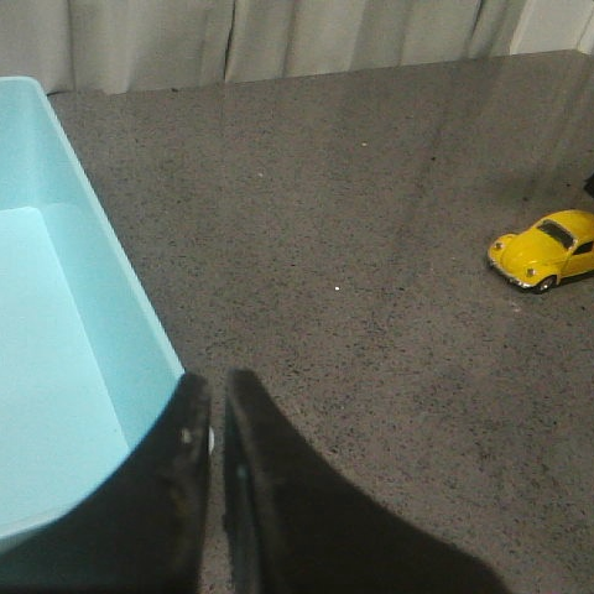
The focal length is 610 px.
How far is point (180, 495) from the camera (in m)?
0.07
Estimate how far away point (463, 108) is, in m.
0.69
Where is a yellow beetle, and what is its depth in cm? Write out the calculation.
Position in the image: (568, 244)
Opposite edges: (542, 218), (561, 281)
Span in the image = sqrt((561 - 542)^2 + (281 - 218)^2) = 66 px
Physical span: about 5.0 cm
Depth = focal length * physical span / span in the image = 610 * 5.0 / 66 = 46.2 cm
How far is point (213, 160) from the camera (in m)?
0.56
